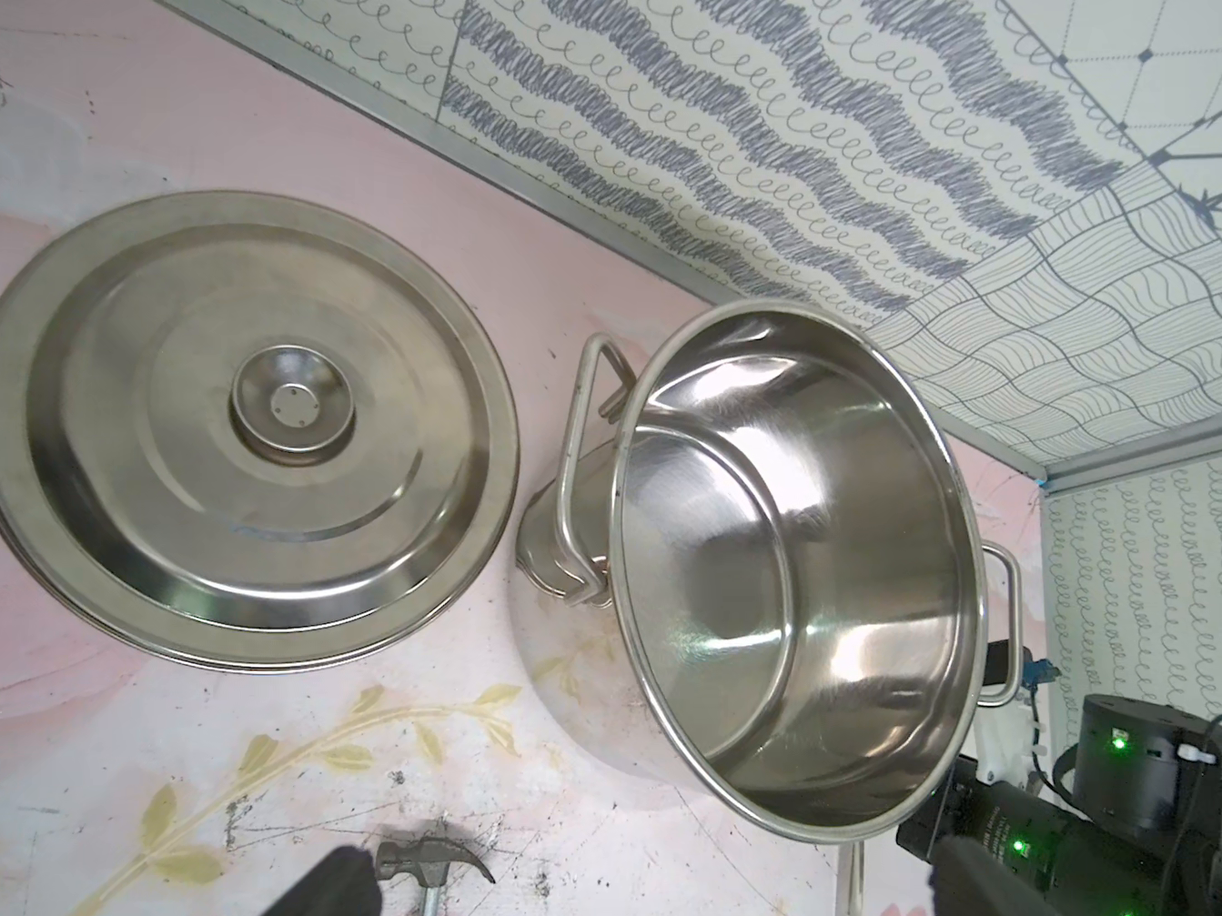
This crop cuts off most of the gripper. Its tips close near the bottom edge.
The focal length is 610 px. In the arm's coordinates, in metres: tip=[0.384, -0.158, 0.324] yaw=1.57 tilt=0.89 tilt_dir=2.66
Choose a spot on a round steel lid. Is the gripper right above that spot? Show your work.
Round steel lid: pixel (243, 429)
Spot straight below the gripper: (387, 771)
Offset right in the picture ≈ -0.095 m
Offset up in the picture ≈ 0.164 m
Picture right, in the arm's axes = (cos(yaw), sin(yaw)) = (cos(1.57), sin(1.57)) = (0.001, 1.000)
Picture up, in the arm's axes = (-sin(yaw), cos(yaw)) = (-1.000, 0.001)
Move = offset right × picture right + offset up × picture up = -0.095 × (0.001, 1.000) + 0.164 × (-1.000, 0.001) = (-0.164, -0.095) m
Target = tip + move = (0.384, -0.158) + (-0.164, -0.095) = (0.220, -0.253) m
Length of the move = √((-0.164)² + (-0.095)²) = 0.190 m
Lined up (within 0.02 m)? 0.190 ≥ 0.02, so no
